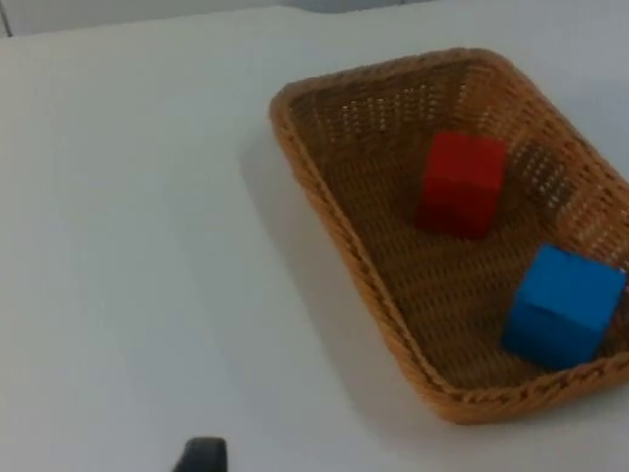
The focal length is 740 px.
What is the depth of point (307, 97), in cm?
54.4
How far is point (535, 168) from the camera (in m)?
0.532
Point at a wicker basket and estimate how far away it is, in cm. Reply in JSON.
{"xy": [354, 130], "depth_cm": 57.2}
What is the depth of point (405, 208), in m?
0.540
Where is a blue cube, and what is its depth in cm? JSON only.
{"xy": [569, 295], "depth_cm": 42.1}
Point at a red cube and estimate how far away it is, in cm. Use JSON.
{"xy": [464, 170], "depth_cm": 48.9}
